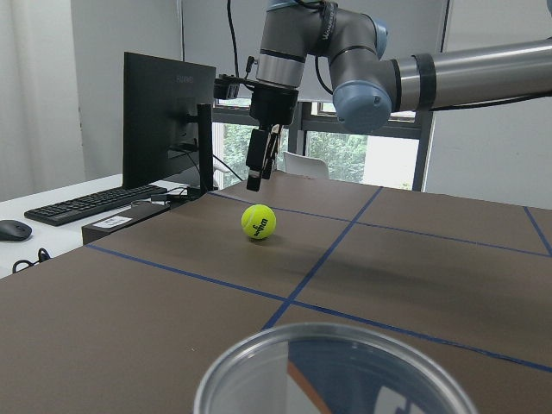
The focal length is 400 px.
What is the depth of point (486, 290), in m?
0.635
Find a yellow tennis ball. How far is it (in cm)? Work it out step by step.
Pixel: (257, 217)
Opposite edges: (258, 204), (258, 239)
Size in the image = 239 - 204 = 35 px
Actual size ~ 6.7 cm
Depth = focal length * actual size / size in the image = 400 * 6.7 / 35 = 76.6 cm
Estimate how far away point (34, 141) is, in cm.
221.3
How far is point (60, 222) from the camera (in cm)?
107.4
